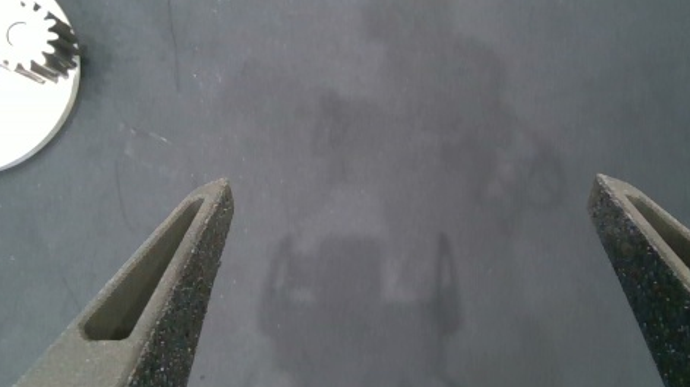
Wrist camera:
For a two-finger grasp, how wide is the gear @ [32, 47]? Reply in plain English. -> In reality, the gear @ [32, 47] is 5.3 centimetres wide.
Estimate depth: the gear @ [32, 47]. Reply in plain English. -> The camera sees the gear @ [32, 47] at a depth of 28.9 centimetres.
